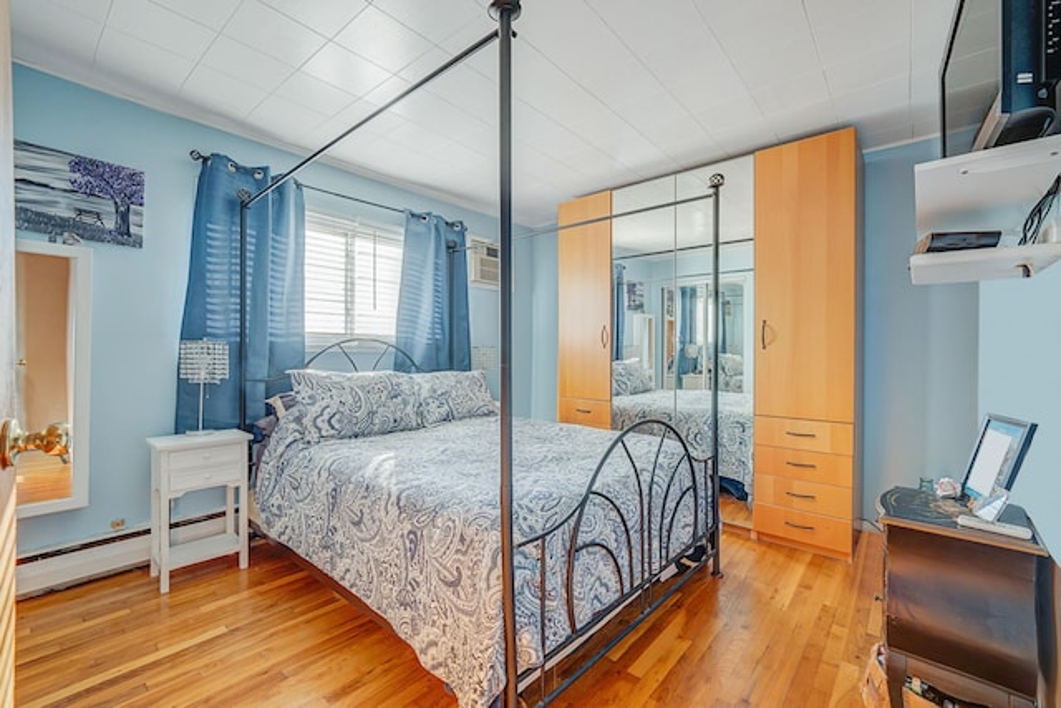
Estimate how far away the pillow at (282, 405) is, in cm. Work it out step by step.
Opposite edges: (268, 413), (295, 400)
Real size ~ 17.7 cm
Size in pixels = sqrt((295 - 268)**2 + (413 - 400)**2) = 30 px
Focal length ~ 470 px
Distance from the camera = focal length * real size / size in pixels = 470 * 17.7 / 30 = 277.3 cm
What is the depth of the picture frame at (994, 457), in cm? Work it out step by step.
Opposite edges: (1006, 416), (975, 501)
Real size ~ 28.5 cm
Size in pixels = sqrt((1006 - 975)**2 + (501 - 416)**2) = 90 px
Distance from the camera = focal length * real size / size in pixels = 470 * 28.5 / 90 = 148.8 cm
